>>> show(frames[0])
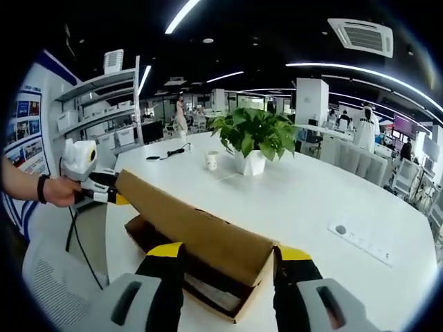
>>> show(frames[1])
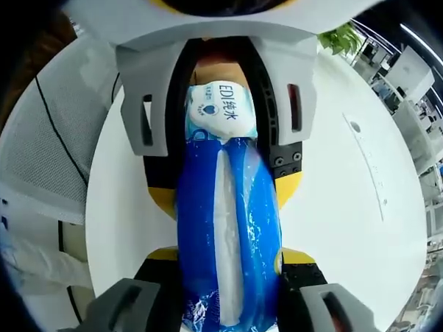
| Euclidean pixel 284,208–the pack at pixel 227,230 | 14.9 centimetres |
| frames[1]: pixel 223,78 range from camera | 24.2 centimetres |
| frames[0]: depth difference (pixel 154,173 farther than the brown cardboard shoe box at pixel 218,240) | 59.4 centimetres |
